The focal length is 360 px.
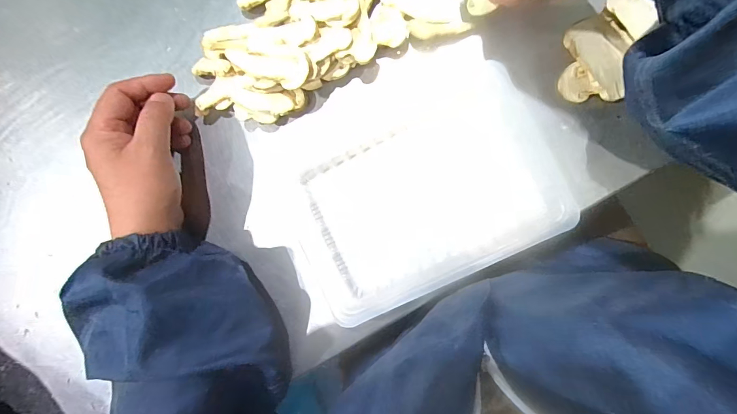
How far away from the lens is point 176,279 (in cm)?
25.5

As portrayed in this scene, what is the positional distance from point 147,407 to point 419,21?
358 mm

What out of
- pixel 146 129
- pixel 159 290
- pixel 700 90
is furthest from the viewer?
pixel 146 129

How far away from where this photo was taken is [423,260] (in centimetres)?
30.7

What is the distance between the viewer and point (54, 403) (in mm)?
350

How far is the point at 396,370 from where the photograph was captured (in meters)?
0.219

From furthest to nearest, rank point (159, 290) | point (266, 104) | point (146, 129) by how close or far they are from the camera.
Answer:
point (266, 104) > point (146, 129) > point (159, 290)

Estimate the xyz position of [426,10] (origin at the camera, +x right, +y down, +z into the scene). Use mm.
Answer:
(51, -171, 316)

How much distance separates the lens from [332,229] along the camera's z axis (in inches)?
12.66

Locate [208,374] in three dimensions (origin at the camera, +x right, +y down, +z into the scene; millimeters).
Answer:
(-115, 120, 262)

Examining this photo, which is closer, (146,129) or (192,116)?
(146,129)

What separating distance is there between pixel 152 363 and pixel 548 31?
0.394 m

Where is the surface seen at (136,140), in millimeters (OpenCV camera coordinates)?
(-178, -51, 279)

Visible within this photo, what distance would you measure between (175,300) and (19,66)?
0.345 m

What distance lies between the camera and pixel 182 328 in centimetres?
25.4

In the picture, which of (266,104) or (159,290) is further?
(266,104)

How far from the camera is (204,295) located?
0.266 meters

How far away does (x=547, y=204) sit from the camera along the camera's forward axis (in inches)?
11.70

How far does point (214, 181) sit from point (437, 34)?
236mm

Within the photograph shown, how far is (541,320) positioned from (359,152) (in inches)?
7.47

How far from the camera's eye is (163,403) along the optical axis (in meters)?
0.250

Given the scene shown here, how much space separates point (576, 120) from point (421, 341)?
0.221m

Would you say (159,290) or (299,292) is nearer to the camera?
(159,290)
